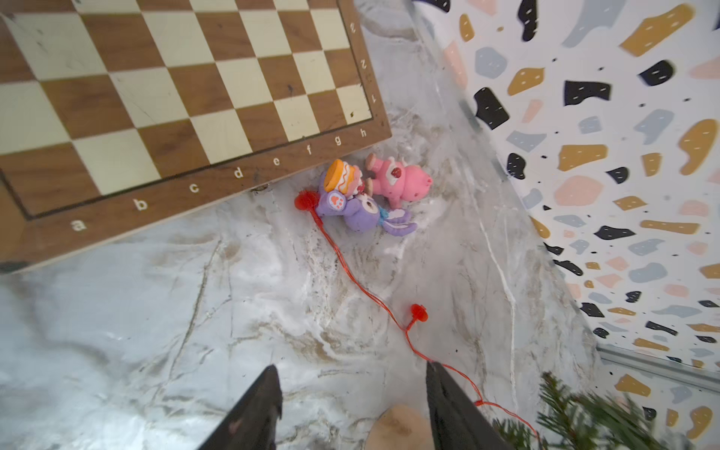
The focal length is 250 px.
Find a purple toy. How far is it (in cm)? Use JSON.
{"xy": [361, 211], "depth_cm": 20.1}
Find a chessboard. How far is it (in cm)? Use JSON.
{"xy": [166, 104], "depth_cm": 13.9}
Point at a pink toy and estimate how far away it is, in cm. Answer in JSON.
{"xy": [403, 182], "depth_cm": 23.2}
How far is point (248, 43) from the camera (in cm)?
16.2
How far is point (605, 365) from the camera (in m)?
0.618
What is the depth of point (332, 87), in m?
0.193
